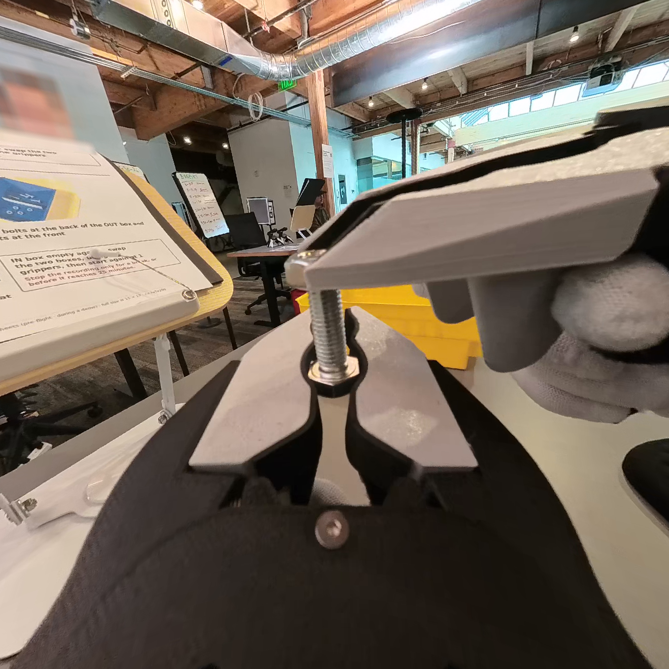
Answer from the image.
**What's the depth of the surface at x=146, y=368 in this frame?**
2.21 m.

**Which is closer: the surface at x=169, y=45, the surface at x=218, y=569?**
The surface at x=218, y=569.

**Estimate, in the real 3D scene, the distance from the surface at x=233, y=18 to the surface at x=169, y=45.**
1.65 m.

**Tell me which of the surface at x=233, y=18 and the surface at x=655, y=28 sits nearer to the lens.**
The surface at x=233, y=18.

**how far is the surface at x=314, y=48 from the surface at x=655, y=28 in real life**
5.65 m.

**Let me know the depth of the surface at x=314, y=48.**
3.44 m.

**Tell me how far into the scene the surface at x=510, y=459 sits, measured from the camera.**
0.06 m.

